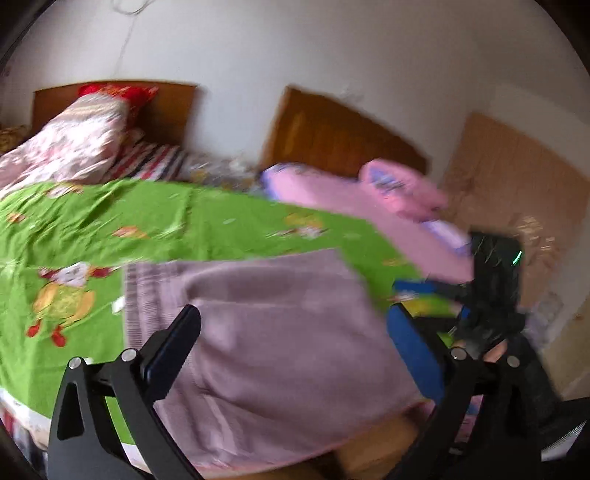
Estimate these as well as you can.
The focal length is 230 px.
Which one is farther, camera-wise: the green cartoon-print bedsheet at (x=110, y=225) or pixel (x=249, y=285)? the green cartoon-print bedsheet at (x=110, y=225)
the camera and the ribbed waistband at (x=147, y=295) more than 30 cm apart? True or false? false
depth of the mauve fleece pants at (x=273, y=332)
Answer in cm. 19.6 cm
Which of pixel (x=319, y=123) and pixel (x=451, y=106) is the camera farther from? pixel (x=451, y=106)
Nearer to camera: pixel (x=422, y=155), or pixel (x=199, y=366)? pixel (x=199, y=366)
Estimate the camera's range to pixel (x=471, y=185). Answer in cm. 216.8 cm
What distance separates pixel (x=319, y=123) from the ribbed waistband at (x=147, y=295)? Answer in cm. 164.4 cm
